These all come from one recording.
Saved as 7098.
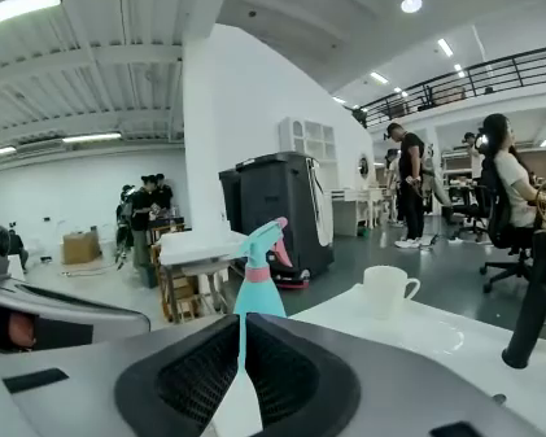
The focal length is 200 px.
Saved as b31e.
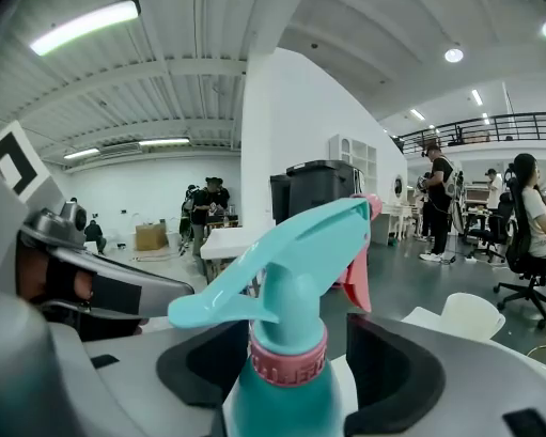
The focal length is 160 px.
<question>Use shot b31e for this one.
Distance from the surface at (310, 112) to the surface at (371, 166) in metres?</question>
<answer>Looks like 1.4 m.</answer>
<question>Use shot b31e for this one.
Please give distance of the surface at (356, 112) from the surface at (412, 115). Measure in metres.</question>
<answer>Best guess: 4.8 m.</answer>
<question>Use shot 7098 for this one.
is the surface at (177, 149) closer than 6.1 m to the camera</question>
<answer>yes</answer>
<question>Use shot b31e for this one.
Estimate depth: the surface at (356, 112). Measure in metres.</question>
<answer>About 2.6 m from the camera.</answer>
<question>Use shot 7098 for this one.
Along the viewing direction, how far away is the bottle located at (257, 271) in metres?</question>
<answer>Somewhere near 0.2 m.</answer>
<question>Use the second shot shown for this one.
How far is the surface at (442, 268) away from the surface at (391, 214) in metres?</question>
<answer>About 1.2 m.</answer>
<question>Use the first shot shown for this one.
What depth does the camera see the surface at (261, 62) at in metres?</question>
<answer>It's about 2.5 m away.</answer>
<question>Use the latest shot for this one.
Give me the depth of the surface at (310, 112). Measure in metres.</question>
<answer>Close to 2.3 m.</answer>
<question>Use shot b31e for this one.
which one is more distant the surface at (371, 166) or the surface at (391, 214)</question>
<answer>The farther one is the surface at (371, 166).</answer>
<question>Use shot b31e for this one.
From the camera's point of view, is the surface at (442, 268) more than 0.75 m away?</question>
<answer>yes</answer>
